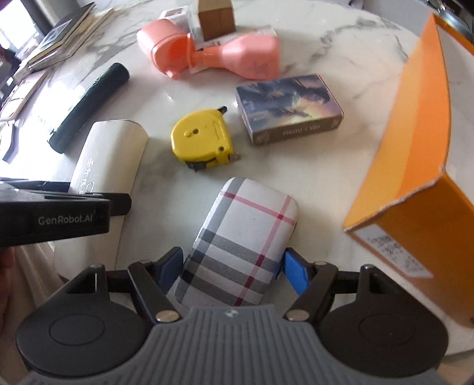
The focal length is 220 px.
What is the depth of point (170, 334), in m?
0.046
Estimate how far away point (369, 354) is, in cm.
3.6
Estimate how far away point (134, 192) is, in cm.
18.3
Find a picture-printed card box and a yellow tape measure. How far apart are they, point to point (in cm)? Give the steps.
Picture-printed card box: at (290, 109), depth ≈ 16.4 cm
Yellow tape measure: at (203, 139), depth ≈ 16.1 cm
Difference in the image plane ≈ 7.4 cm
Depth difference = 16.4 − 16.1 = 0.3 cm
Distance = √(difference in the image plane² + depth difference²) = √(7.4² + 0.3²) = 7.4 cm
